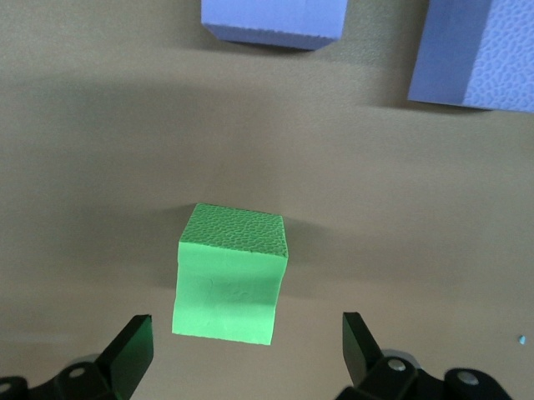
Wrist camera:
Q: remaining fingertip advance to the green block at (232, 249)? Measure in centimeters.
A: About 1.3 centimeters along the axis.
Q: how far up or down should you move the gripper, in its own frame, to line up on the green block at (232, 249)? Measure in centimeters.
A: Move 3.3 centimeters up.
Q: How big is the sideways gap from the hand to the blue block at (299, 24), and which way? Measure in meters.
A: 0.024 meters to the right or so.
